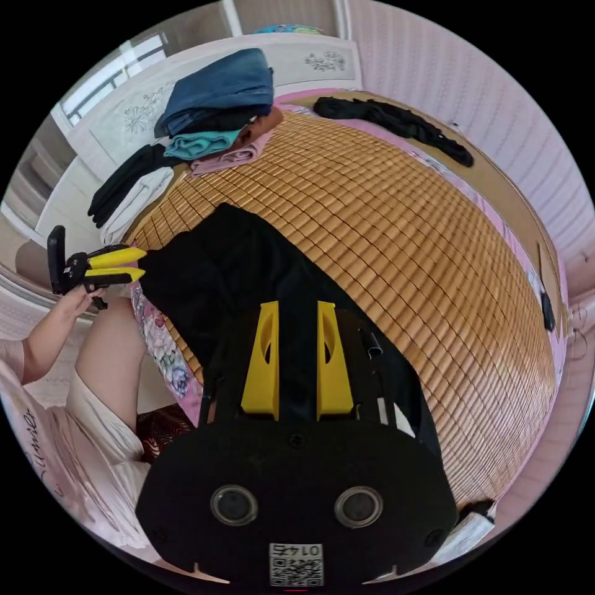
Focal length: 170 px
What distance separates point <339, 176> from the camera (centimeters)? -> Its depth is about 35.5 cm.
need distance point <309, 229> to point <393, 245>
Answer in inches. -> Roughly 6.7 in.
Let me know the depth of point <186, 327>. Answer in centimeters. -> 28.5 cm.
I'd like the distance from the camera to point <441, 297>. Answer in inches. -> Somewhere near 10.6 in.
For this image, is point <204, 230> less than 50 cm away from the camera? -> Yes
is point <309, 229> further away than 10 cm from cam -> Yes
